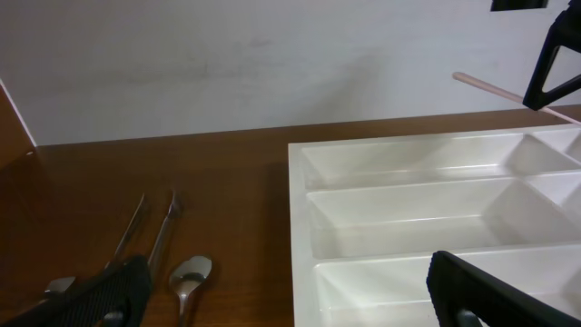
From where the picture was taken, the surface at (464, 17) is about 52.6 centimeters away.
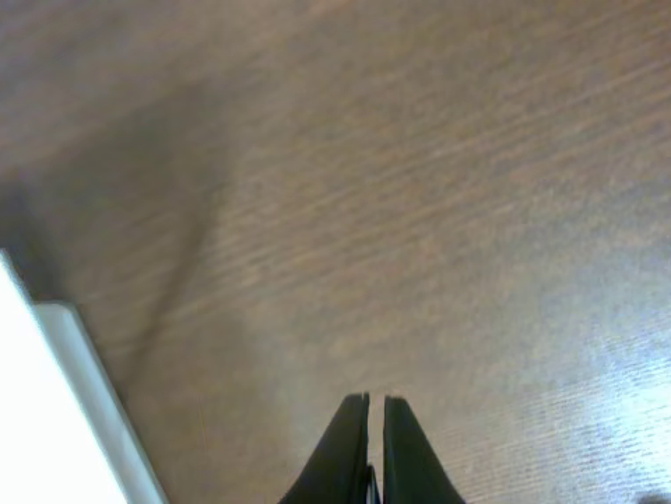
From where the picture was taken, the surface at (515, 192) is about 18.3 centimeters away.
